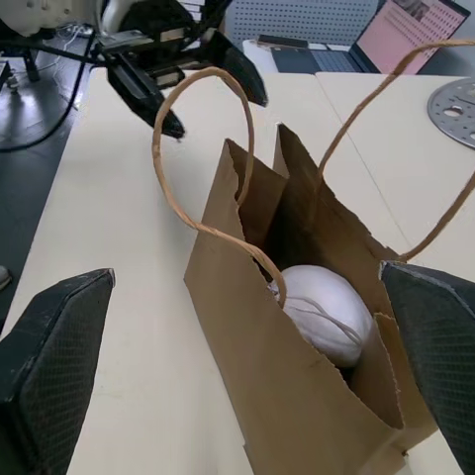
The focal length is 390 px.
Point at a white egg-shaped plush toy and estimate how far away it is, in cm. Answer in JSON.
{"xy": [330, 314], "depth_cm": 21.7}
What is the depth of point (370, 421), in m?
0.133
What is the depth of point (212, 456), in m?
0.259
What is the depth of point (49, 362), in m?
0.064
